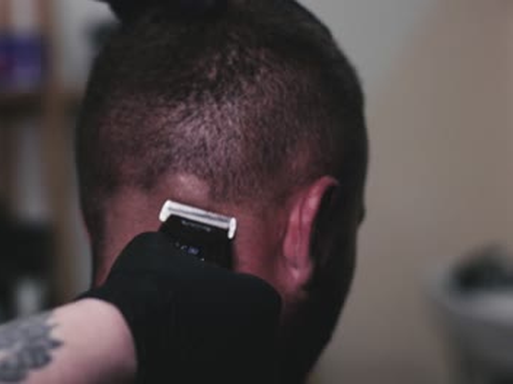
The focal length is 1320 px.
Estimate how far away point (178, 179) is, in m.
0.825
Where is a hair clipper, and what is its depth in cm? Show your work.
Location: (200, 233)
Endpoints: (162, 210), (230, 250)
Size in the image = √((230 - 162)² + (250 - 210)²) = 79 px
Physical size ≈ 4.6 cm
Distance from the camera = focal length · physical size / size in the image = 1320 · 4.6 / 79 = 76.9 cm
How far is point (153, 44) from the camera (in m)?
0.870
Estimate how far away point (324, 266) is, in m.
0.850
